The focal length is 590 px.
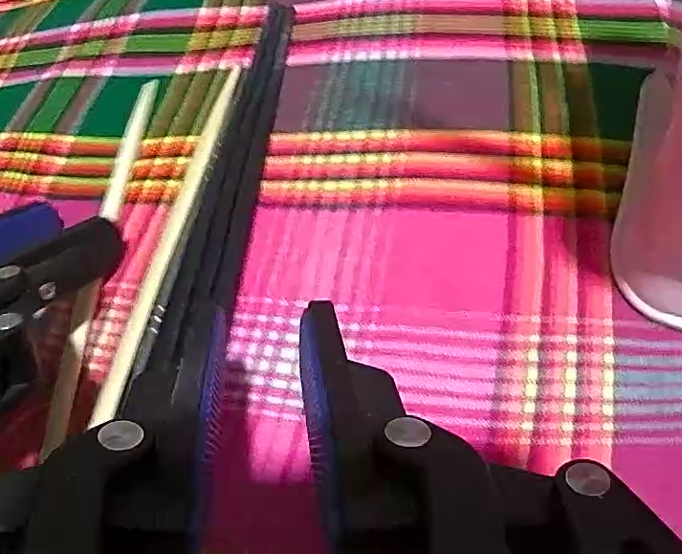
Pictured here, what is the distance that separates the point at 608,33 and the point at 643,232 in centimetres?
10.0

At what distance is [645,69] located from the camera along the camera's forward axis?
0.184m

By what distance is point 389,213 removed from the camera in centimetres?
17.2

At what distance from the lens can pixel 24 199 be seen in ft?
0.682

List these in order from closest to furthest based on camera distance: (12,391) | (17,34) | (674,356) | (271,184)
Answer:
(12,391)
(674,356)
(271,184)
(17,34)

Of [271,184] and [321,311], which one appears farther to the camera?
[271,184]

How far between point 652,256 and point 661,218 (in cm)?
1.3

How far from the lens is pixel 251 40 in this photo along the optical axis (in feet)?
0.750

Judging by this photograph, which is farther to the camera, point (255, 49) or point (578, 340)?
point (255, 49)

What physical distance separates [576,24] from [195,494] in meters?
0.206

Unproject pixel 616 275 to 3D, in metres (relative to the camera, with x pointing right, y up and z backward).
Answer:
(0.075, -0.002, -0.149)

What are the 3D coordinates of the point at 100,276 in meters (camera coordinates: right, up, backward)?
(-0.073, -0.001, -0.171)

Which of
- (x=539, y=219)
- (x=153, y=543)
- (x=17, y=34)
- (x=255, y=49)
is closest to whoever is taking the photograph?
(x=153, y=543)

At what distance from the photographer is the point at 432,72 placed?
0.650 feet

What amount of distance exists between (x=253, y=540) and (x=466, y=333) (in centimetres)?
7.3

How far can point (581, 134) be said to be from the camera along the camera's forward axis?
0.175m

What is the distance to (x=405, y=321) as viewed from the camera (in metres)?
0.154

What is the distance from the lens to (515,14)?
205 millimetres

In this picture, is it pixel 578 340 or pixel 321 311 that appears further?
pixel 578 340

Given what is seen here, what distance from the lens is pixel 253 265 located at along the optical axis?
172 mm

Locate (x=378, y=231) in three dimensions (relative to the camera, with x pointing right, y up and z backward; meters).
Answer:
(0.011, 0.013, -0.170)

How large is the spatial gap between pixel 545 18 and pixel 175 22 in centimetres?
16.2

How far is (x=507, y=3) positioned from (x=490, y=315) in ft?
0.434
